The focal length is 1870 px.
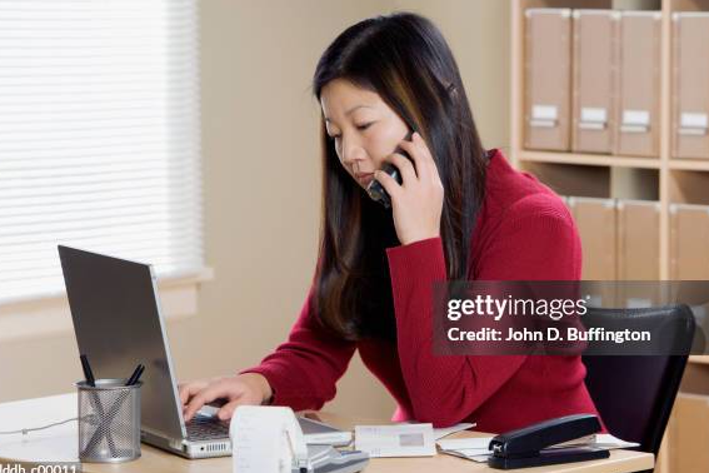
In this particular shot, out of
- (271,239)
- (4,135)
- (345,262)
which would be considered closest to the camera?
(345,262)

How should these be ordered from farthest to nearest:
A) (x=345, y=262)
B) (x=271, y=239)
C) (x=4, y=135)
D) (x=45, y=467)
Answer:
(x=271, y=239), (x=4, y=135), (x=345, y=262), (x=45, y=467)

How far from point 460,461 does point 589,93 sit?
280 centimetres

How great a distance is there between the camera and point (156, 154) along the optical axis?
5.64 metres

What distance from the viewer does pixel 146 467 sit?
2849mm

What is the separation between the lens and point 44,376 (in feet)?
17.3

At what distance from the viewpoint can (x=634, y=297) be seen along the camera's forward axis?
17.9ft

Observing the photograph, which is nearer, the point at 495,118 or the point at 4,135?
the point at 4,135

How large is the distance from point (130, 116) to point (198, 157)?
33 centimetres

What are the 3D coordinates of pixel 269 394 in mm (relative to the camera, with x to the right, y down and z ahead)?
(-157, 293, 3464)

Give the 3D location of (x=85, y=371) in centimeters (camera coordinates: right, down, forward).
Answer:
(-42, 21, 294)

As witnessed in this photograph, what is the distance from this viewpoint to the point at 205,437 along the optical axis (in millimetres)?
2972

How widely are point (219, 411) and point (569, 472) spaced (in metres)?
0.73

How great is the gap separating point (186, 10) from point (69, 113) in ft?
1.95

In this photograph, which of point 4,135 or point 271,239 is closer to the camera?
point 4,135

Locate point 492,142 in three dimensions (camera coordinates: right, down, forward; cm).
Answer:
(47, -32, 638)

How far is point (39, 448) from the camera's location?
3.05 meters

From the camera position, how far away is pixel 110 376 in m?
3.09

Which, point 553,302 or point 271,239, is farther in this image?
point 271,239

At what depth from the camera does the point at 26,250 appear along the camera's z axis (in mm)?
5186

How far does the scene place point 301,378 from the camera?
3562 millimetres

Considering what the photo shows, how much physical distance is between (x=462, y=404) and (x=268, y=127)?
309 centimetres

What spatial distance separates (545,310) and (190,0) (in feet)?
9.00
